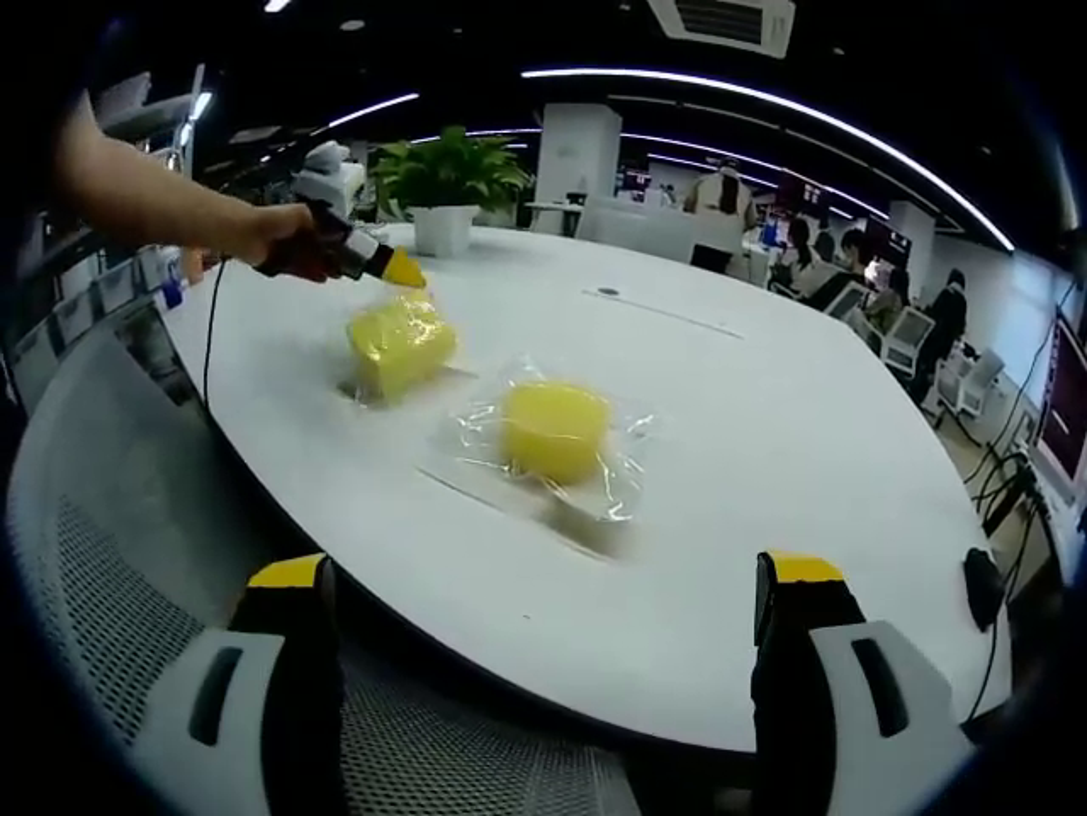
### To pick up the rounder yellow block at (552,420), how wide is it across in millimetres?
About 67 mm

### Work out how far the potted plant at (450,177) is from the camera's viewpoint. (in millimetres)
About 658 mm

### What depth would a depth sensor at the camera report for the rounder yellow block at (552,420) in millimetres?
About 235 mm

